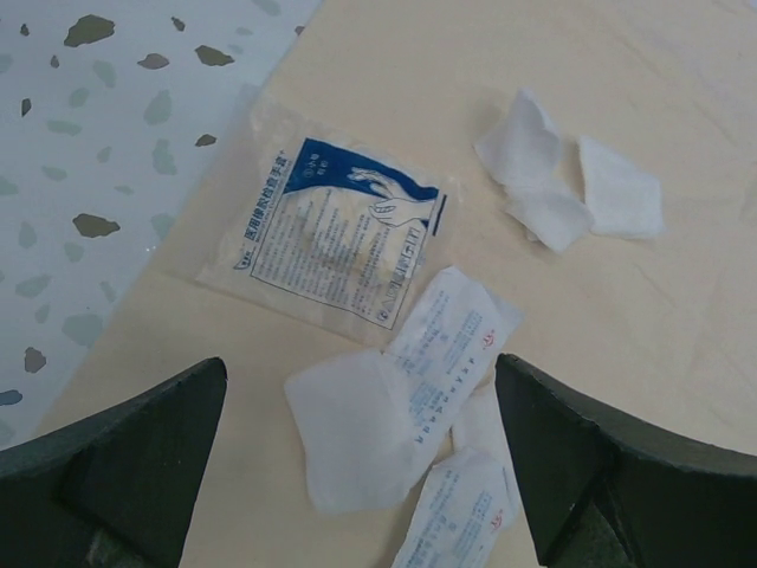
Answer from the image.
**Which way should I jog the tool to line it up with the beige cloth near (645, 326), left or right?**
Right.

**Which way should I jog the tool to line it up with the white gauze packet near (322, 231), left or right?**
Left.

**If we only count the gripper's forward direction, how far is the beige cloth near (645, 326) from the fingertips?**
Approx. 89 mm.

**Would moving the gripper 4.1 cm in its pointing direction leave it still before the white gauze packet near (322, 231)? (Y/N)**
Y.

